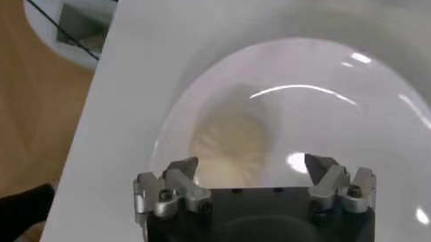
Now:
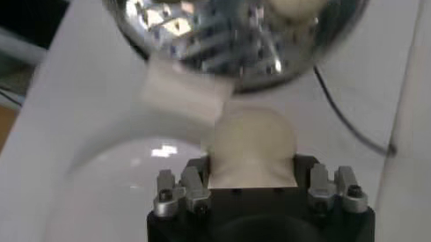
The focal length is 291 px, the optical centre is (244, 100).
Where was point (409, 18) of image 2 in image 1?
out of view
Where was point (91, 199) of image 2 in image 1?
[207, 128]
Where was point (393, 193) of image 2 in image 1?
out of view
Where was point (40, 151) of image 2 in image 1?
[138, 73]
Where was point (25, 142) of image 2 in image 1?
[119, 61]
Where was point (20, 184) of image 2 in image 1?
[119, 113]
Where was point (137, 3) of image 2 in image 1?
out of view
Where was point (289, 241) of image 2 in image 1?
on the gripper
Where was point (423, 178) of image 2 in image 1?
out of view
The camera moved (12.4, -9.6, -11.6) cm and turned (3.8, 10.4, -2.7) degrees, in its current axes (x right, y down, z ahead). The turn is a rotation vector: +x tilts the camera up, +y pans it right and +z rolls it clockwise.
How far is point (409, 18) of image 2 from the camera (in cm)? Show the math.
In image 1: out of view, so can't triangulate
Estimated depth ≈ 56.4 cm
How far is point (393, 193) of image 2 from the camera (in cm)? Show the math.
In image 1: out of view, so can't triangulate
Estimated depth ≈ 48.8 cm
